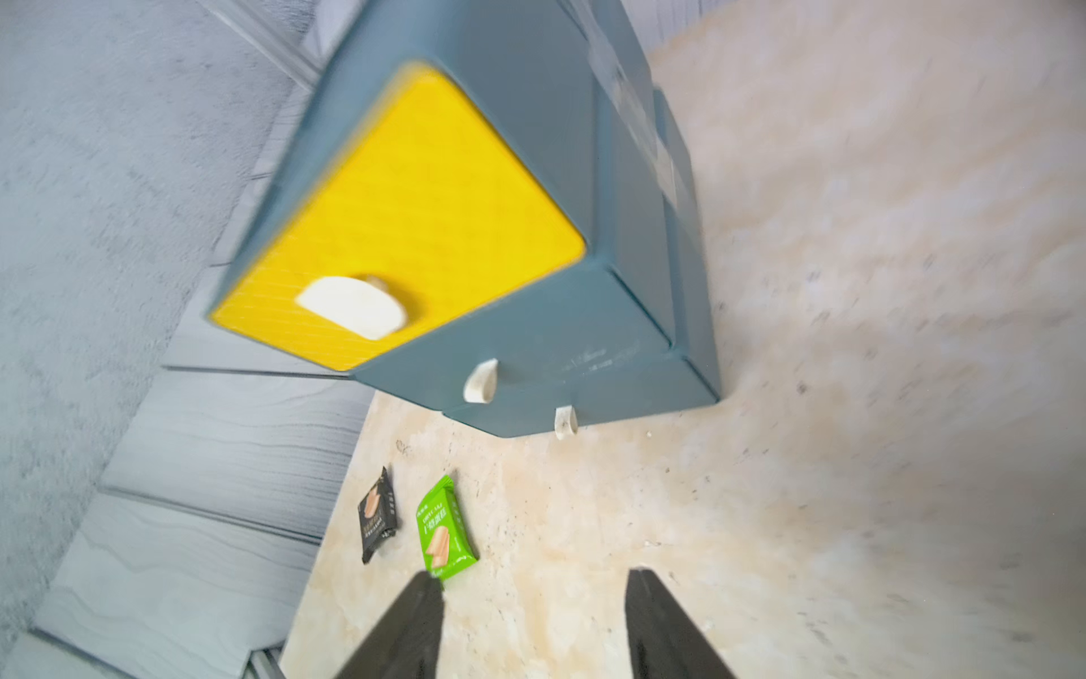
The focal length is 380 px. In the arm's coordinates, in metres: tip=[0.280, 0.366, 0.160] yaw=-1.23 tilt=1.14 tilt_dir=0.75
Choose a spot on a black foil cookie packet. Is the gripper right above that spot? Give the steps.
Black foil cookie packet: pixel (379, 505)
Spot straight below the gripper: (740, 583)
Offset right in the picture ≈ -0.334 m
Offset up in the picture ≈ 0.067 m
Picture right, in the arm's axes = (cos(yaw), sin(yaw)) = (cos(-1.23), sin(-1.23)) = (0.334, -0.942)
Picture up, in the arm's axes = (-sin(yaw), cos(yaw)) = (0.942, 0.334)
Move = offset right × picture right + offset up × picture up = -0.334 × (0.334, -0.942) + 0.067 × (0.942, 0.334) = (-0.048, 0.337) m
Target = tip + move = (0.280, 0.366) + (-0.048, 0.337) = (0.232, 0.703) m
Distance to move = √((-0.048)² + 0.337²) = 0.340 m
Lined up (within 0.02 m)? 0.340 ≥ 0.02, so no
